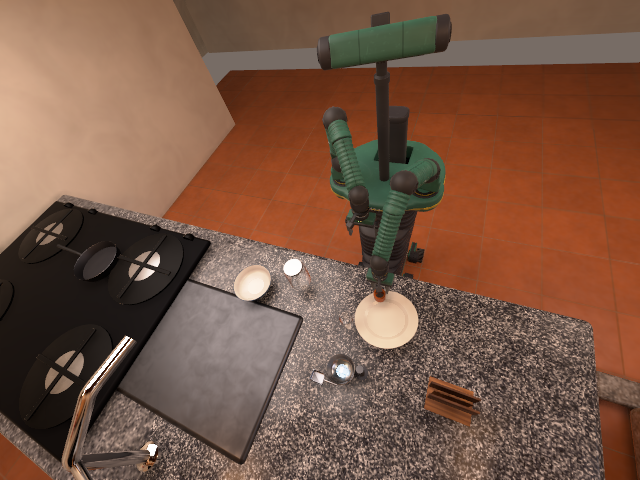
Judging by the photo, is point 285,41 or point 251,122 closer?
point 251,122

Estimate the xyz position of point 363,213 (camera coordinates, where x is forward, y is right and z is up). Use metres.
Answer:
(1.094, 0.167, 0.102)

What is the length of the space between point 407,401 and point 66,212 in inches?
104.47

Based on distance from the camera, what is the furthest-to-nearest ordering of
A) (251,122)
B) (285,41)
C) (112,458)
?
(285,41)
(251,122)
(112,458)

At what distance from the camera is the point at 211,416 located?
121.8cm

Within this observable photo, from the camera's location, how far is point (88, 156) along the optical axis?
8.450ft

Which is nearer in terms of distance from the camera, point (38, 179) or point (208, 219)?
point (38, 179)

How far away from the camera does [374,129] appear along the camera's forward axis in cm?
347.8

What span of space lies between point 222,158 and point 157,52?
4.141ft

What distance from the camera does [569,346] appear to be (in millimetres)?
1107

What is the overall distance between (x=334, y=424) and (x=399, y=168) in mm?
1185

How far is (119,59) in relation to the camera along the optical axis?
2.646 metres

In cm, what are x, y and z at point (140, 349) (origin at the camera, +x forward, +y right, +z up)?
(144.7, -91.3, -55.7)

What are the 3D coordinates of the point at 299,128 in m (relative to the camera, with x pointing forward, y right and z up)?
(3.808, -0.275, 1.493)

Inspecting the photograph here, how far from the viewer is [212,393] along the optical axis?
1.269m

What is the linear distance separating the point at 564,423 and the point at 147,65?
402.1cm

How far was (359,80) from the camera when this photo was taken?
13.651 ft

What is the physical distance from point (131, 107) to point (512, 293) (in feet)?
12.436

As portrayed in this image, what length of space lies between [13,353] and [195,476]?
1.322 metres

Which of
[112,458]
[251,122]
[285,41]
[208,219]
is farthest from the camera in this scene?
[285,41]

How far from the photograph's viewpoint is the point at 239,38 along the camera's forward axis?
5428mm

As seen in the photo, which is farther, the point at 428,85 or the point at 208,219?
the point at 428,85

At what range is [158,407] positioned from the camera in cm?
128.4
